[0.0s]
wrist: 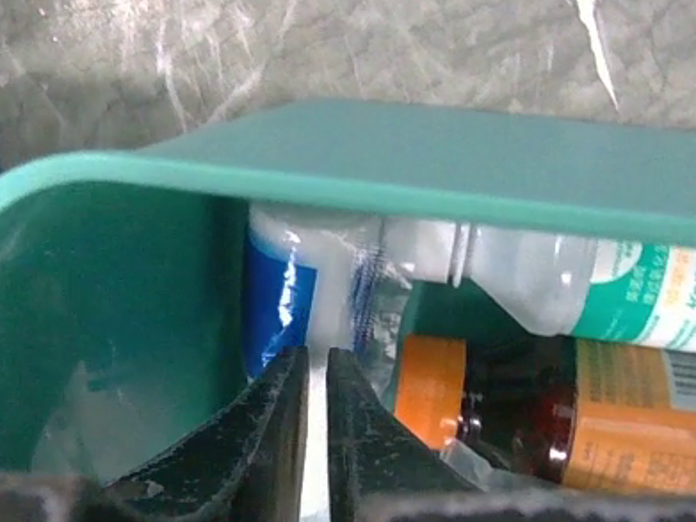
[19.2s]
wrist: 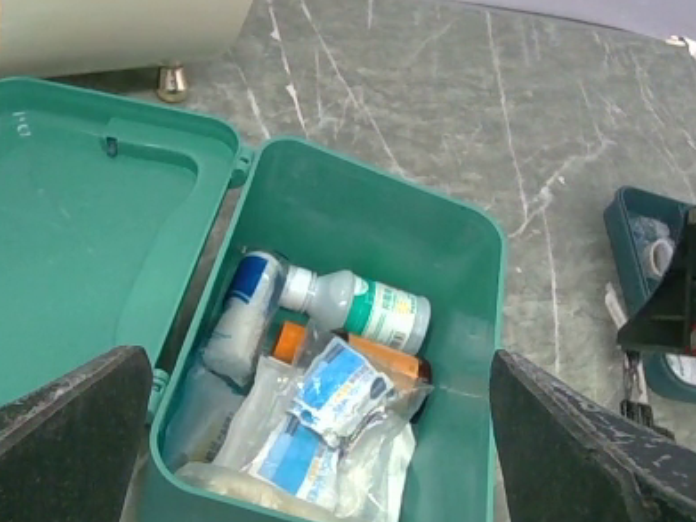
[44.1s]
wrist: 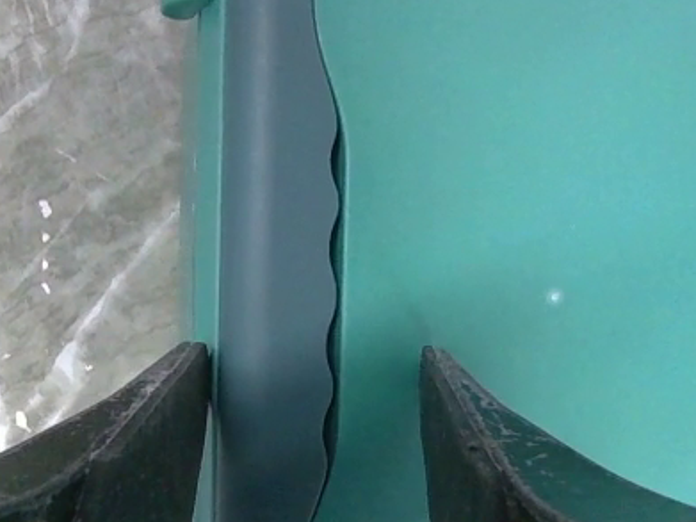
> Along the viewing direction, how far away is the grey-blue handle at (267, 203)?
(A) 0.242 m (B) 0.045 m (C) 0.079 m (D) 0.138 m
D
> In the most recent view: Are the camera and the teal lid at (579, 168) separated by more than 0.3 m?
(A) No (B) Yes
A
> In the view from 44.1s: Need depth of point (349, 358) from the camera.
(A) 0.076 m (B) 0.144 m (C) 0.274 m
B
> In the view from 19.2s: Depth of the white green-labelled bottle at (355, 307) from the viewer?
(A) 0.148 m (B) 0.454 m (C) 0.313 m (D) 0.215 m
B
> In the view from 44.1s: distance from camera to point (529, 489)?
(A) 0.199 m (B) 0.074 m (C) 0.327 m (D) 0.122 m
B
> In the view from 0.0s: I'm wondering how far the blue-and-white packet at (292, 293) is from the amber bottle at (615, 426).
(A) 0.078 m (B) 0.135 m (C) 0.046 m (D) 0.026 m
A
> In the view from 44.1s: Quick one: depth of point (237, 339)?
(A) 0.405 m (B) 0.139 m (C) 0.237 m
B
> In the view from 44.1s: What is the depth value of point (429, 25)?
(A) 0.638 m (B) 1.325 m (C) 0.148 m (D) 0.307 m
C
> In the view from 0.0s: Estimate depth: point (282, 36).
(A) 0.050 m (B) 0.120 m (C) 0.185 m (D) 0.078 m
C
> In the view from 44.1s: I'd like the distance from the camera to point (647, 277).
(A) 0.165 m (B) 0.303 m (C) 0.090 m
A
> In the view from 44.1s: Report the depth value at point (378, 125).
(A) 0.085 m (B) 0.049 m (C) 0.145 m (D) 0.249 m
C
